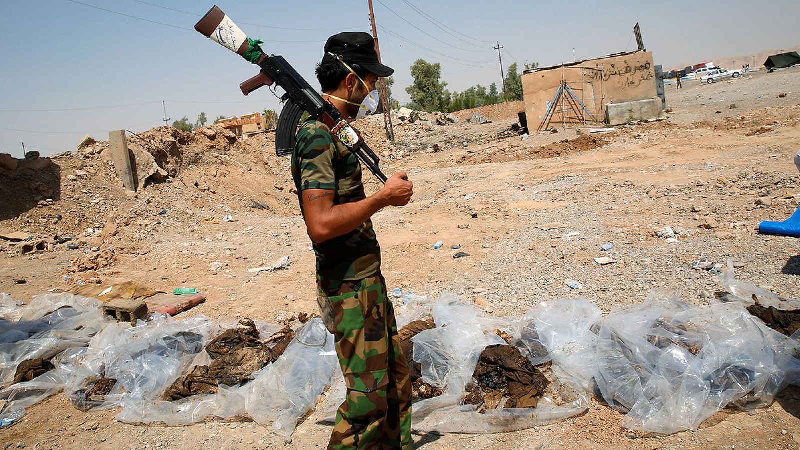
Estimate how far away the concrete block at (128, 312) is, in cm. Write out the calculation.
Edge pixels: (104, 312), (148, 312)
Actual span ≈ 36.1 cm
Span in pixels = 148 - 104 = 44 px
Focal length ≈ 510 px
Depth = focal length * actual span / span in pixels = 510 * 36.1 / 44 = 418.4 cm
